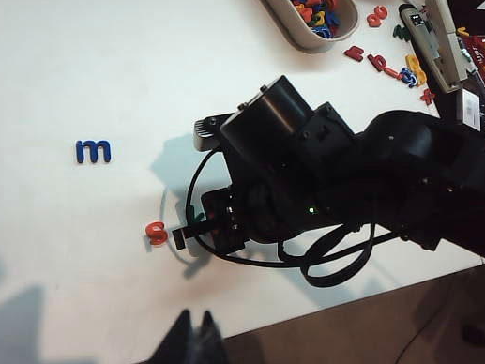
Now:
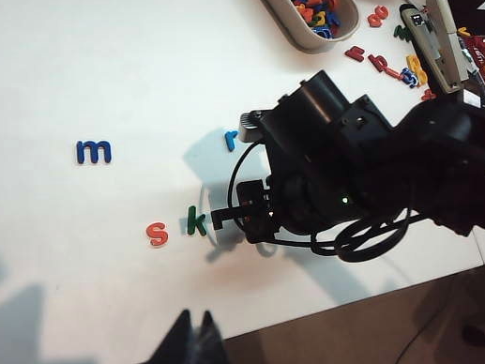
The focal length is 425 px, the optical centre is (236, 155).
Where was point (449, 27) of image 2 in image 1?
[448, 27]
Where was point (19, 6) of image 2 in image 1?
[19, 6]
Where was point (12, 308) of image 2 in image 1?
[12, 307]
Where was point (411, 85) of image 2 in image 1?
[410, 85]
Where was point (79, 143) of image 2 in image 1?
[78, 142]
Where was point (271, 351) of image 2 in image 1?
[271, 351]
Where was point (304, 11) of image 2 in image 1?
[303, 11]
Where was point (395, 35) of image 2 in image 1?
[394, 35]
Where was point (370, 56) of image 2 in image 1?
[369, 56]
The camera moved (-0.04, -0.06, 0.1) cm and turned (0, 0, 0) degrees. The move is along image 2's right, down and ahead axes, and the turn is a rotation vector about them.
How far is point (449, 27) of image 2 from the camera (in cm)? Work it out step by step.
In image 1: (448, 27)
Lens distortion: small
Corrected for the turn = (448, 27) rotated by (0, 0, 0) degrees = (448, 27)
Disparity in x = 448 - 449 = -1 px, too small to triangulate
Depth ~ 68.6 cm
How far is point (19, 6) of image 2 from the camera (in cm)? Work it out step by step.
In image 1: (19, 6)
Lens distortion: small
Corrected for the turn = (19, 6) rotated by (0, 0, 0) degrees = (19, 6)
Disparity in x = 19 - 19 = 0 px, too small to triangulate
Depth ~ 47.2 cm
